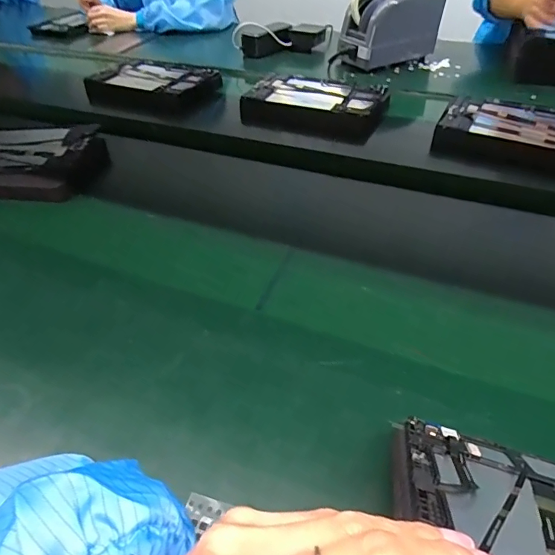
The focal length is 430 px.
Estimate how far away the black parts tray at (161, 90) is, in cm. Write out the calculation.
Endpoints: (84, 79), (215, 93)
Real size ≈ 28.0 cm
Size in the image = √((215 − 84)² + (93 − 79)²) = 132 px
Depth = focal length × real size ÷ size in the image = 430 × 28.0 ÷ 132 = 91.2 cm
